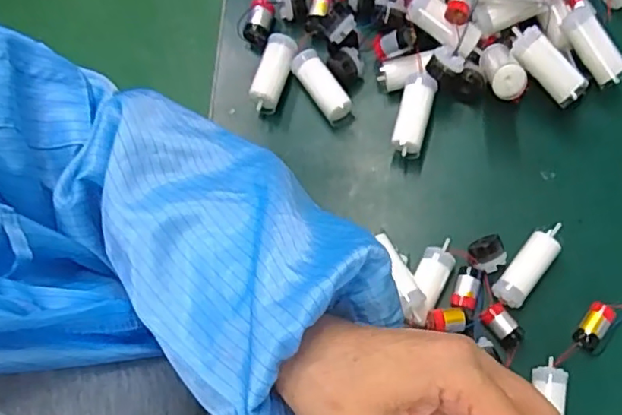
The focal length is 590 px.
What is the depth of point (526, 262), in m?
0.364
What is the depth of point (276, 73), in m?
0.391
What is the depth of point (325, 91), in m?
0.395
